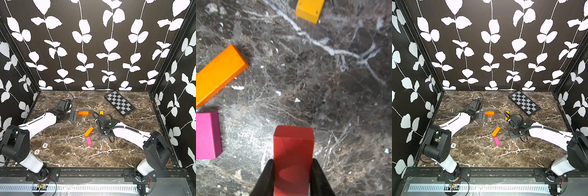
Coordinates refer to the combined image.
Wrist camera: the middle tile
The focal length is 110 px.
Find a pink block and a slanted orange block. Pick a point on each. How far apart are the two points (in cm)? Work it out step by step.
Pink block: at (205, 135), depth ~ 14.8 cm
Slanted orange block: at (213, 75), depth ~ 14.2 cm
Difference across the image ~ 7.5 cm
Depth difference = 14.8 - 14.2 = 0.6 cm
Straight-line distance = sqrt(difference across the image**2 + depth difference**2) = sqrt(7.5**2 + 0.6**2) = 7.5 cm
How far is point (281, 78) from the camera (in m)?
0.155
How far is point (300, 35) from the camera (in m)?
0.149
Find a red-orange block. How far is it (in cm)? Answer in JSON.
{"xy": [294, 149], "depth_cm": 7.8}
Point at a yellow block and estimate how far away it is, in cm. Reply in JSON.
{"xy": [310, 10], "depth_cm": 13.2}
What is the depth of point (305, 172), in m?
0.083
